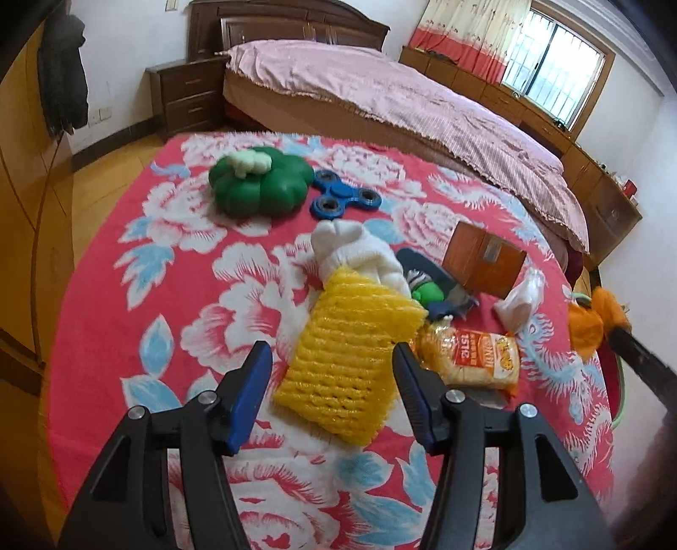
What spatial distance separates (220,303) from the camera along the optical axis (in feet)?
0.51

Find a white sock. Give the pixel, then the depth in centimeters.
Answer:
[356,254], 15.0 centimeters

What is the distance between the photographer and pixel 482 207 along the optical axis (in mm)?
308

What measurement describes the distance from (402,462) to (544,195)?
0.84 m

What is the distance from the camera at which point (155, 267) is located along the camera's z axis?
15.6 cm

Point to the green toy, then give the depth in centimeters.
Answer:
[258,186], 18.9 centimeters

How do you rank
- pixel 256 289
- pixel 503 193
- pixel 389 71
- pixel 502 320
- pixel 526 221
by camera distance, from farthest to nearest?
1. pixel 389 71
2. pixel 503 193
3. pixel 526 221
4. pixel 502 320
5. pixel 256 289

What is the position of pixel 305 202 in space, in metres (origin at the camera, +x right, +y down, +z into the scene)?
(-0.027, -0.070, 0.226)

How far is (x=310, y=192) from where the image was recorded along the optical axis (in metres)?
0.24

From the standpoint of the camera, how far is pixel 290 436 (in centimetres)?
11.8

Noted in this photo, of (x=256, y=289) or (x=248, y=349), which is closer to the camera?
(x=248, y=349)

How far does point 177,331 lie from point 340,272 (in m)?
0.11

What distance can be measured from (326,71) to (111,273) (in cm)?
120.4

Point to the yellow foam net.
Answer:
(351,356)

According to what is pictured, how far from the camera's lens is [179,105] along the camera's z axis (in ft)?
3.39

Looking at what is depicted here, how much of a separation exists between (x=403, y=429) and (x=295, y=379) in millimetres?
71

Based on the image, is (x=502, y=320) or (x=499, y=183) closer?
(x=502, y=320)

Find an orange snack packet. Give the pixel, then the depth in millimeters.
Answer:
[470, 360], 143 millimeters

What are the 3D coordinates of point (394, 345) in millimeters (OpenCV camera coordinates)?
(29, 32, 123)

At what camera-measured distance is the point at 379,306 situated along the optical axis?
125 millimetres

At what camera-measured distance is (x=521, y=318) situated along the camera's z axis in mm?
175
